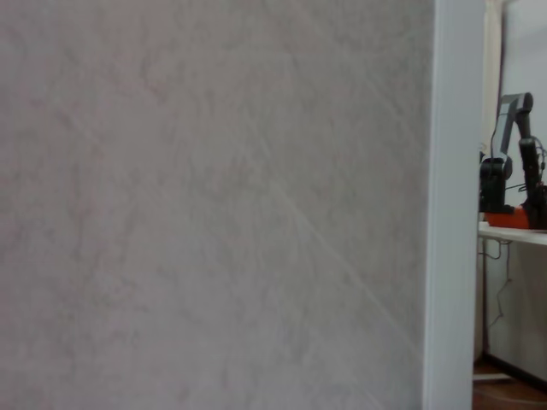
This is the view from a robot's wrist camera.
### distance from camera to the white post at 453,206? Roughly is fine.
574 millimetres

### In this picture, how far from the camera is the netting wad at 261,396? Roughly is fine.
not visible

